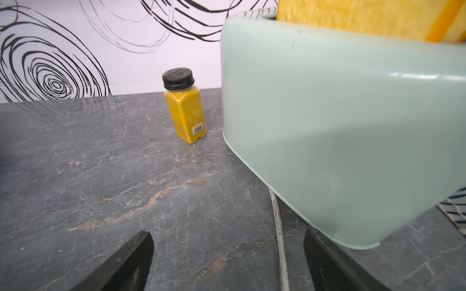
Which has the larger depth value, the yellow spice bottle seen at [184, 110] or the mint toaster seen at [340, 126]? The yellow spice bottle.
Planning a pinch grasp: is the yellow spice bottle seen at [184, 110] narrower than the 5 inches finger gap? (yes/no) Yes.
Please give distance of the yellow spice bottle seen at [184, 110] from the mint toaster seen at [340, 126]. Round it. ~8 inches.
